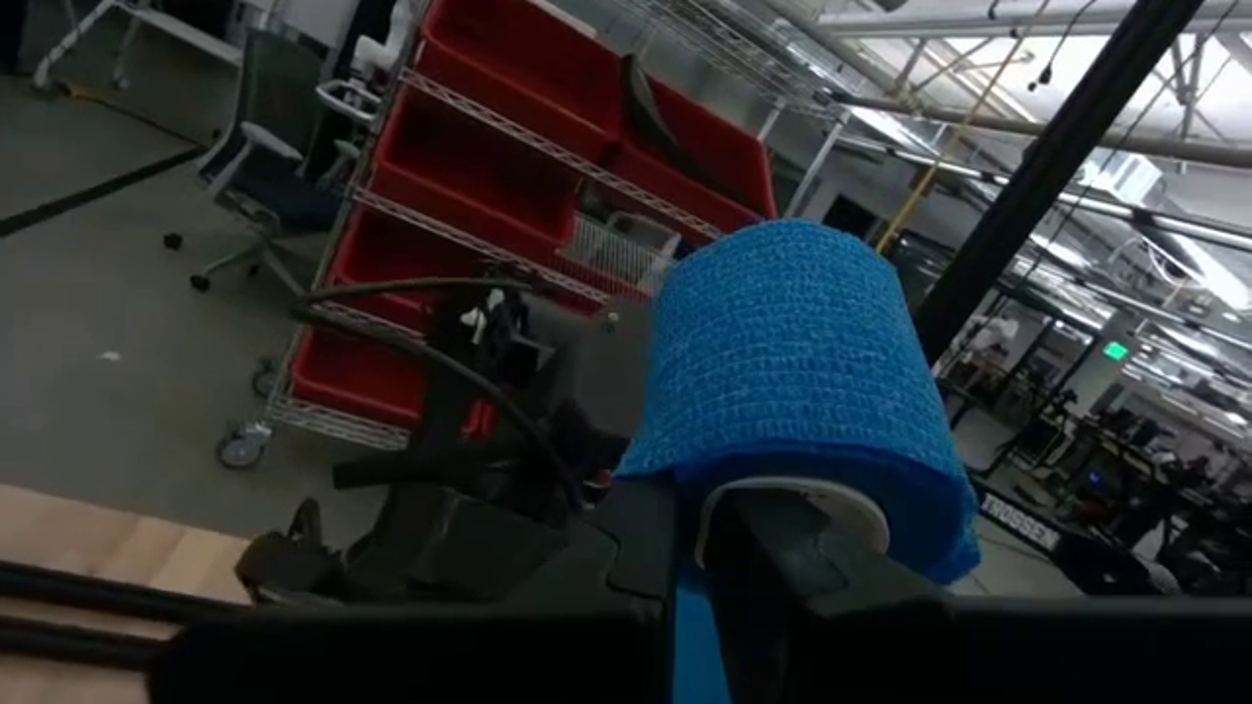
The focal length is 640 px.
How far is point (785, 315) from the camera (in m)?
0.102
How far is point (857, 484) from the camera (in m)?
0.089
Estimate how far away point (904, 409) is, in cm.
9.2
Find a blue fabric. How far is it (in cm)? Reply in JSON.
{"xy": [789, 370], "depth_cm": 9.3}
